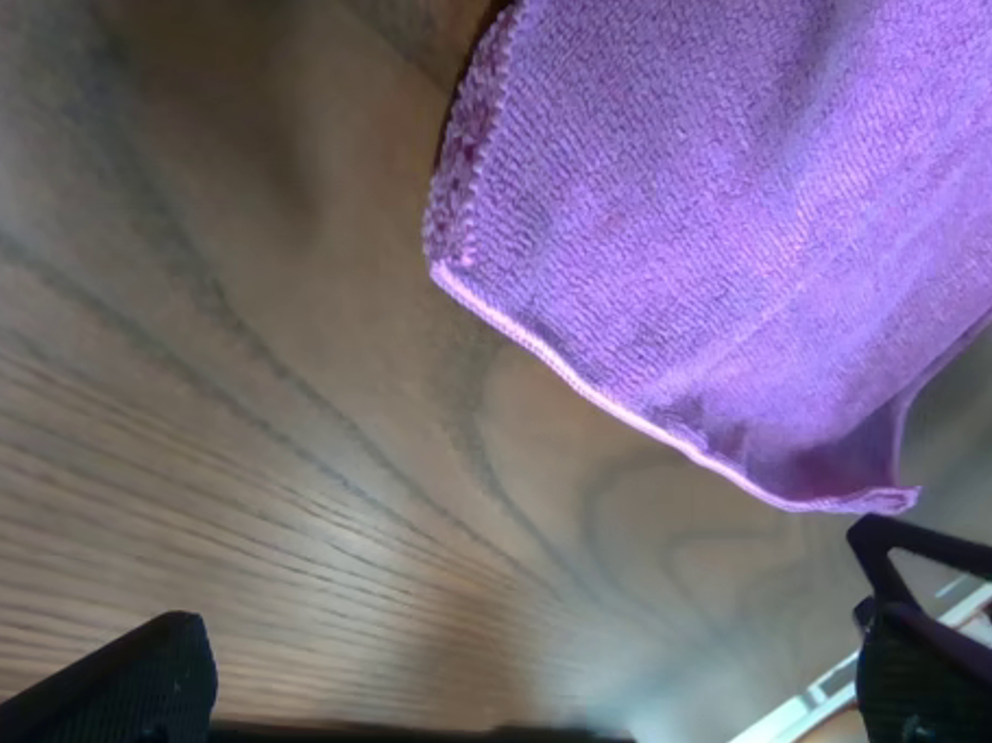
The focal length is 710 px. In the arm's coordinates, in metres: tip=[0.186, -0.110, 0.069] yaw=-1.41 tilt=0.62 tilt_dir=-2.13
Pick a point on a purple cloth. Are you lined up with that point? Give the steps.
Purple cloth: pixel (766, 186)
Where the gripper would land, going straight down: (323, 281)
Offset right in the picture ≈ 0.111 m
Offset up in the picture ≈ -0.006 m (measured parallel to the ground, though from here the point appears above the landing spot)
Picture right, in the arm's axes = (cos(yaw), sin(yaw)) = (cos(-1.41), sin(-1.41)) = (0.160, -0.987)
Picture up, in the arm's axes = (-sin(yaw), cos(yaw)) = (0.987, 0.160)
Move = offset right × picture right + offset up × picture up = 0.111 × (0.160, -0.987) + (-0.006) × (0.987, 0.160) = (0.012, -0.111) m
New position = tip + move = (0.186, -0.110) + (0.012, -0.111) = (0.198, -0.221) m
Length of the move = √(0.012² + (-0.111)²) = 0.112 m
Lined up (within 0.02 m)? 0.112 ≥ 0.02, so no
